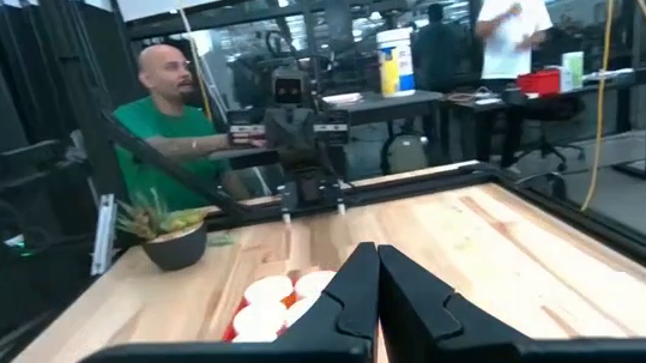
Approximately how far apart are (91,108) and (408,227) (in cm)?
57.3

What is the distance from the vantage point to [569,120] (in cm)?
354.2

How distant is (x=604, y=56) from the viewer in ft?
9.927

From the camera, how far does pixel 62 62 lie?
665 mm

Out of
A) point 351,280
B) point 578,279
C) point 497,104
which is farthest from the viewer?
point 497,104

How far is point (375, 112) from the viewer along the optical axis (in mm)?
1273

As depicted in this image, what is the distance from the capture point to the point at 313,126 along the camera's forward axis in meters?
0.588

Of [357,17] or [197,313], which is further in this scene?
[357,17]

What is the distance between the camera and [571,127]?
3567mm

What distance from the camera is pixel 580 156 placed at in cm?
354.4

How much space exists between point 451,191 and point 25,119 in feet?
8.785

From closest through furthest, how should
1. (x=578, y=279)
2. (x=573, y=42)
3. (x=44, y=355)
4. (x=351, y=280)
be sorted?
(x=351, y=280) < (x=578, y=279) < (x=44, y=355) < (x=573, y=42)

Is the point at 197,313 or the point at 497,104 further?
the point at 497,104

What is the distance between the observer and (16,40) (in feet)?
7.884

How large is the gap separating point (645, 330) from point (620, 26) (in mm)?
3914

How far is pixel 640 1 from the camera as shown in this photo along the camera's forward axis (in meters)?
3.060

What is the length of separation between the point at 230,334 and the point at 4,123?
267.9cm

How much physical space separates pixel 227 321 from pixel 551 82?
2.513 m

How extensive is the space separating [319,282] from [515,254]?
0.277 m

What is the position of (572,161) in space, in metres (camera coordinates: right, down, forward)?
(2.296, -0.188, 3.441)

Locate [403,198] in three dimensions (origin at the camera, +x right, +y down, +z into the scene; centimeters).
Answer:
(16.0, 3.4, 76.5)

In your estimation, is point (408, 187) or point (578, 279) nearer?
point (578, 279)

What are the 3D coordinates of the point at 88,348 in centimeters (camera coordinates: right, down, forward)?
(-27.0, 19.2, 45.6)
